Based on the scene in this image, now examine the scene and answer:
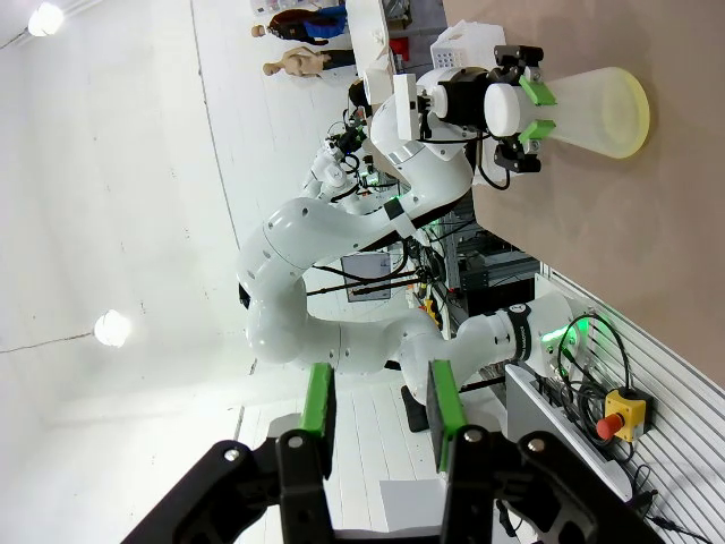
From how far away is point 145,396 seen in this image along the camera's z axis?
12.117 feet

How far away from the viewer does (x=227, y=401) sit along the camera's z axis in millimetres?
3538

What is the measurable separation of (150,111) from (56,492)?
3.819 metres

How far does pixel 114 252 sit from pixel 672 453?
4802 mm

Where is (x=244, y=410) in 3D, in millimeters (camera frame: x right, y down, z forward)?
(-1080, 1187, 3417)

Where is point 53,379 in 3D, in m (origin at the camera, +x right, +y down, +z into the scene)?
(-3.718, 1.211, 3.783)

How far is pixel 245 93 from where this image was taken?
385.4 centimetres

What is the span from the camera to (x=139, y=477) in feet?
8.810

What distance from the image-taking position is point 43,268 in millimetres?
3721

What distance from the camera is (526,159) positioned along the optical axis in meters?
0.399

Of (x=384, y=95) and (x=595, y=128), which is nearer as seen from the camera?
(x=595, y=128)

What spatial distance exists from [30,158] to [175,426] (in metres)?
3.418

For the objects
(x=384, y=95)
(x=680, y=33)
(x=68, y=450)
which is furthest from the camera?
(x=68, y=450)

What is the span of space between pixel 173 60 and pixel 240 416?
363.8 cm

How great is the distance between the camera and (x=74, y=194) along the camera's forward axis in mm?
3671

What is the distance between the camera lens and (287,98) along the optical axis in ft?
12.974

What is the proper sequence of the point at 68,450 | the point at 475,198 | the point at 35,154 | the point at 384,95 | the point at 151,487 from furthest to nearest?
1. the point at 35,154
2. the point at 68,450
3. the point at 151,487
4. the point at 384,95
5. the point at 475,198

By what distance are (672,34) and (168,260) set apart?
14.999 feet

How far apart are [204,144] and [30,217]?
2.296 meters

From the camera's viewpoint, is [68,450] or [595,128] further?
[68,450]

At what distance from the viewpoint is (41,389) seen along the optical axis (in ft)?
11.573

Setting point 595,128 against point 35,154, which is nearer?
point 595,128

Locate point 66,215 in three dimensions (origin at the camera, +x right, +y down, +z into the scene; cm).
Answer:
(-335.1, -69.0, 369.9)
